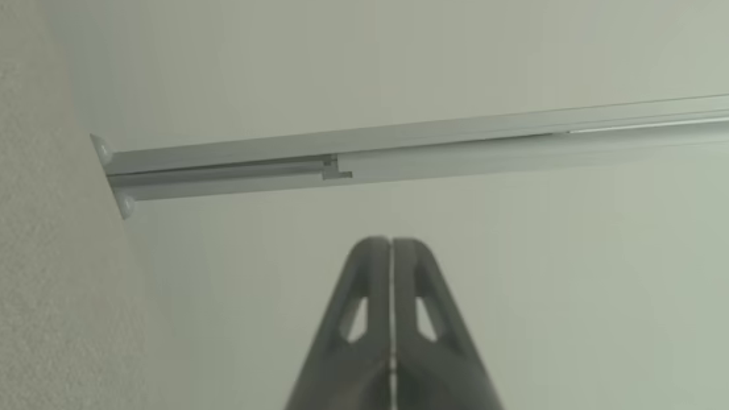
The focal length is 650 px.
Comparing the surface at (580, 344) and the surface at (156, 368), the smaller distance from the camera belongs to the surface at (156, 368).
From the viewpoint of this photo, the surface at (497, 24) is 60.2 cm away.
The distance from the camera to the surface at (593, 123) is 65.3 cm.
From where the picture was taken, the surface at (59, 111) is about 36.8 cm away.
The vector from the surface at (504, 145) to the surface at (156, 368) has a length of 39.4 cm.
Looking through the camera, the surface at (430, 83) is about 63.5 cm away.
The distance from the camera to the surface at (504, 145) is 67.1 cm.
